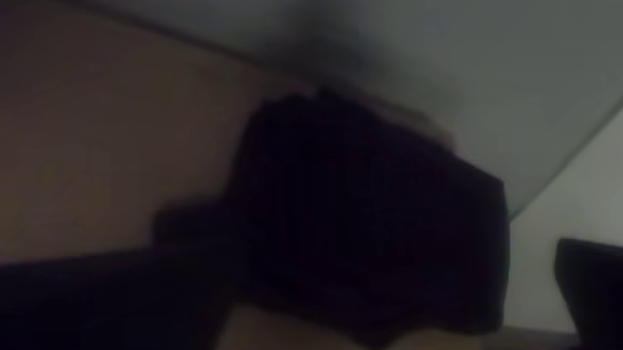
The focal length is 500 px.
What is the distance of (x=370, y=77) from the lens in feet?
2.381

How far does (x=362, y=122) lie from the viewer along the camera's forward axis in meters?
0.512

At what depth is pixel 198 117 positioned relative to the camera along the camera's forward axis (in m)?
0.508

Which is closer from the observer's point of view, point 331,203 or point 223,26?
point 331,203

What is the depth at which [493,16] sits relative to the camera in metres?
0.618

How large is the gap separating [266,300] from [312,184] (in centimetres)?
11.9

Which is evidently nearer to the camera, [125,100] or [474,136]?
[125,100]

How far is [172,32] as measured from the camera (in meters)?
0.699

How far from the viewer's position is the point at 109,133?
45.8 centimetres

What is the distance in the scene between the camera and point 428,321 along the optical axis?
16.73 inches

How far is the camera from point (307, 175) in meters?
0.465

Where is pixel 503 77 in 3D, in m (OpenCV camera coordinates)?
(0.287, -0.146, 0.696)

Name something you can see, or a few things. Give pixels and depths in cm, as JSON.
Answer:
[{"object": "dark cloth", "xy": [367, 222], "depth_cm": 45.0}]

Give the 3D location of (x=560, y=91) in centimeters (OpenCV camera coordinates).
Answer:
(38.9, -12.8, 70.4)

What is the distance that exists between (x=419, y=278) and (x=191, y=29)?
1.585 feet

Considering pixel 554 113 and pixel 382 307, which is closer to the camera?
pixel 382 307

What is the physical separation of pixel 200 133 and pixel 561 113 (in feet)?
1.892

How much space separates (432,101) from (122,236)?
52.2 centimetres
